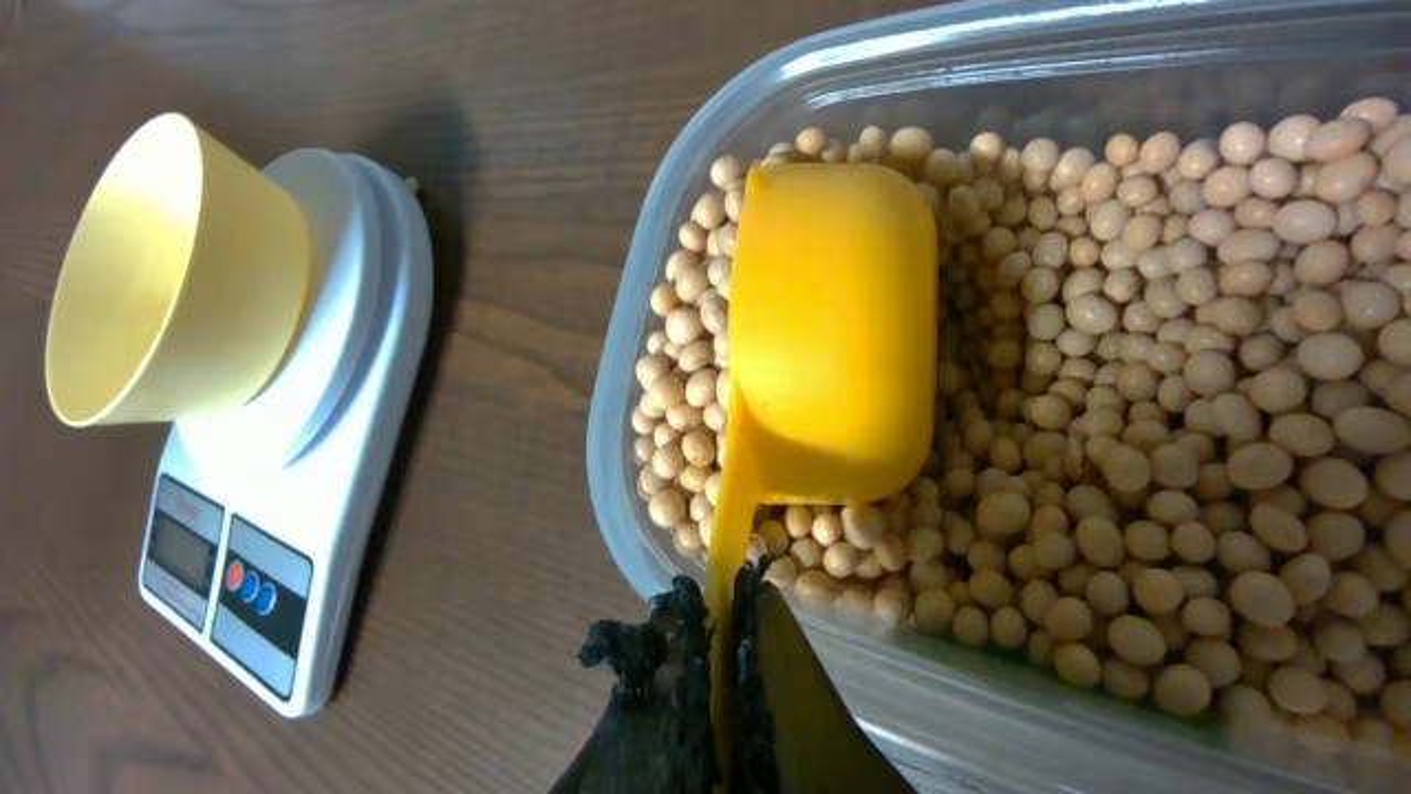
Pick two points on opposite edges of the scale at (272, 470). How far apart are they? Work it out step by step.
Real span ~ 21.5 cm
Edges: (222, 664), (356, 157)
Apparent span = sqrt((356 - 222)**2 + (664 - 157)**2) = 524 px
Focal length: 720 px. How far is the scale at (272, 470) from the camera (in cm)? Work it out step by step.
Distance = focal length * real span / apparent span = 720 * 21.5 / 524 = 29.5 cm
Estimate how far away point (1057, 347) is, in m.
0.126
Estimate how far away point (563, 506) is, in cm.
23.6
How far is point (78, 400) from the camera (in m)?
0.268
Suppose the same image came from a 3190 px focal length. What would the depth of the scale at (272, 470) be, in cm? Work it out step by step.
Distance = focal length * real span / apparent span = 3190 * 21.5 / 524 = 130.9 cm
